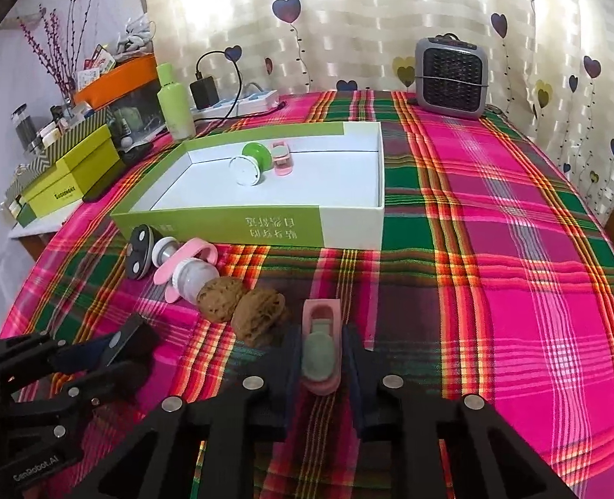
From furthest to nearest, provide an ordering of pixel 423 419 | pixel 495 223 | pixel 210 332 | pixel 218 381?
pixel 495 223 > pixel 210 332 > pixel 218 381 > pixel 423 419

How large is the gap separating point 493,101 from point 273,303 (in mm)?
675

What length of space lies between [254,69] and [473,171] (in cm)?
55.4

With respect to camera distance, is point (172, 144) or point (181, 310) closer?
point (181, 310)

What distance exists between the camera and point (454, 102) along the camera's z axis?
321 mm

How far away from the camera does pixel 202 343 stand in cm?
14.1

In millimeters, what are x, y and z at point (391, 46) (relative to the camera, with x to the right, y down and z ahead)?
(171, -439, 428)

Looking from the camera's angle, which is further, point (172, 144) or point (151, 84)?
point (151, 84)

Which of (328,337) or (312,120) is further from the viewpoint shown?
(312,120)

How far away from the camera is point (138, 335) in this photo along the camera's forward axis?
126 millimetres

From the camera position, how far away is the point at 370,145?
0.848ft

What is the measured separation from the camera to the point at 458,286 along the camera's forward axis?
14.0 cm

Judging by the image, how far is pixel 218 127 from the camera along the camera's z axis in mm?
420

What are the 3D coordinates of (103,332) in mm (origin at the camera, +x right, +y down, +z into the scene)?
(-159, 60, 155)

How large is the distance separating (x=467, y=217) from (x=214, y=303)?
7.31 inches

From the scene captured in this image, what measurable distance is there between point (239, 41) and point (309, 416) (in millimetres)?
704

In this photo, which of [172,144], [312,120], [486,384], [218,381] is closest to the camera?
[486,384]

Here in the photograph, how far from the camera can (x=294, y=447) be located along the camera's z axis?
9.6 centimetres

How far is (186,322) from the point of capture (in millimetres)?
153

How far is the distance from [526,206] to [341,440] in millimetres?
238

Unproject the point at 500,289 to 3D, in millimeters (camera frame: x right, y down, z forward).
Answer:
(118, 23, 132)

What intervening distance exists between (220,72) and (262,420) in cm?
71.7

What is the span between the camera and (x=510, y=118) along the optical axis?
1.432 ft
